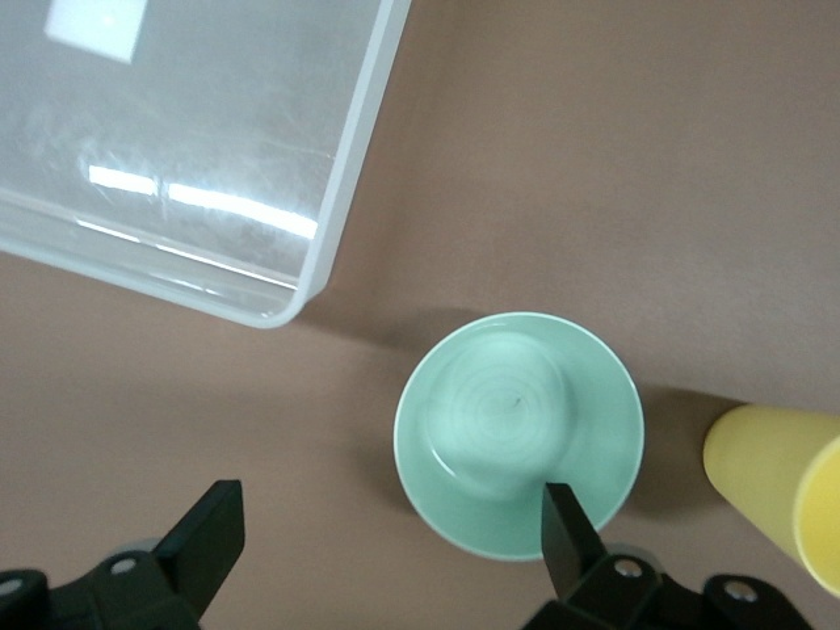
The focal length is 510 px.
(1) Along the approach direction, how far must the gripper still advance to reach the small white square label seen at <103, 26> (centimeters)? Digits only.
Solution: 11.9
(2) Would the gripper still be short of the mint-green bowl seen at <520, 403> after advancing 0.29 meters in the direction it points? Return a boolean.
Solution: False
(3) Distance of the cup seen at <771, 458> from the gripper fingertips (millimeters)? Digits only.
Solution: 186
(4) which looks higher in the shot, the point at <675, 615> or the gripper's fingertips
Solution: The gripper's fingertips
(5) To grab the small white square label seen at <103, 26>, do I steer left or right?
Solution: left
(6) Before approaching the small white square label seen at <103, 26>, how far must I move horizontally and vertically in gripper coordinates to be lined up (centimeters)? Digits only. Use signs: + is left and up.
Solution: 15.8, 20.7
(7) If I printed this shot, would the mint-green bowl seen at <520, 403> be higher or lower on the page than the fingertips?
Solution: Higher
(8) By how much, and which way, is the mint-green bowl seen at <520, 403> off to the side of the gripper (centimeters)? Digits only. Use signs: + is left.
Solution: -6.3
